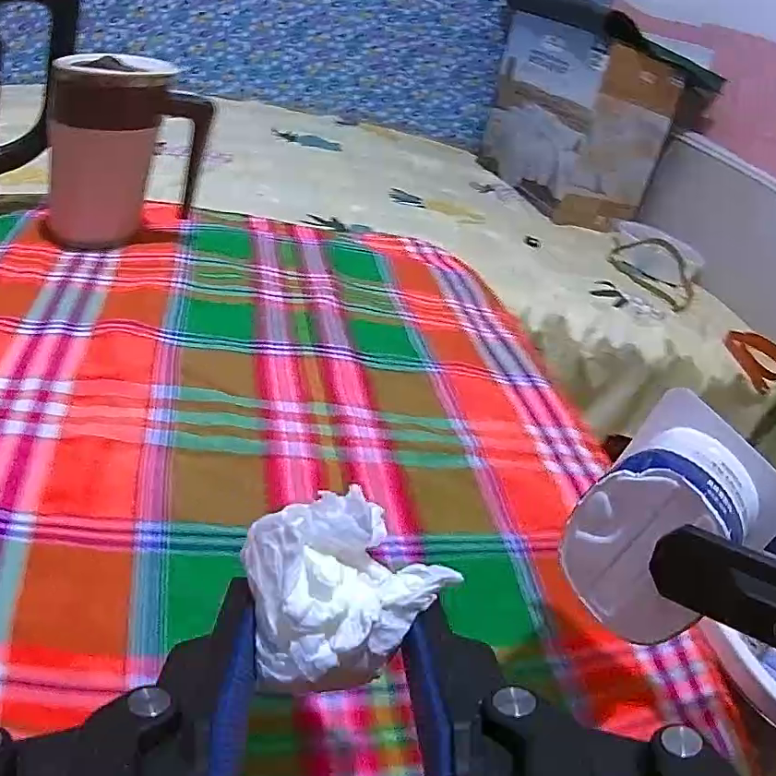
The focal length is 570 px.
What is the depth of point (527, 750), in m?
0.068
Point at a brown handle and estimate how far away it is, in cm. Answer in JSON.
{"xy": [185, 105], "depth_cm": 33.2}
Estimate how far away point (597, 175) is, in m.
1.169
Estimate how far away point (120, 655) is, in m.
0.169
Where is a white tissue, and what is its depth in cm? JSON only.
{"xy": [333, 613], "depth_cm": 9.7}
